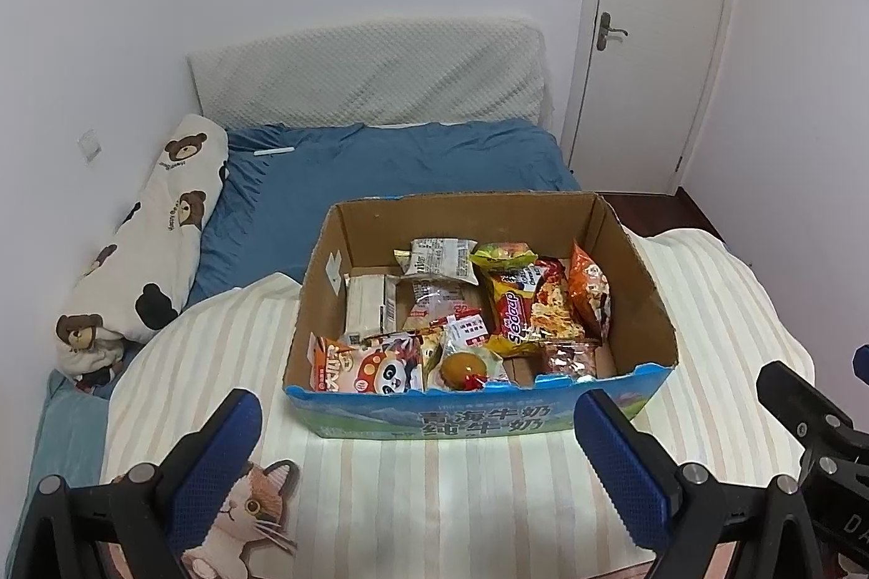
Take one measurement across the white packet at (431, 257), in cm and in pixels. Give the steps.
Physical size ≈ 7.2 cm
Endpoints: (409, 255), (471, 262)
Size in the image = sqrt((471 - 409)^2 + (262 - 255)^2) = 62 px
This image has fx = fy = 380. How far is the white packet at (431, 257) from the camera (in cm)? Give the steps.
Depth = focal length * physical size / size in the image = 380 * 7.2 / 62 = 44.1 cm
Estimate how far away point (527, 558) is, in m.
0.25
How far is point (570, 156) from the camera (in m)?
1.85
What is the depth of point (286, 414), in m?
0.36
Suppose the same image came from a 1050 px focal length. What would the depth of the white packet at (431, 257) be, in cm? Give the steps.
Depth = focal length * physical size / size in the image = 1050 * 7.2 / 62 = 121.9 cm
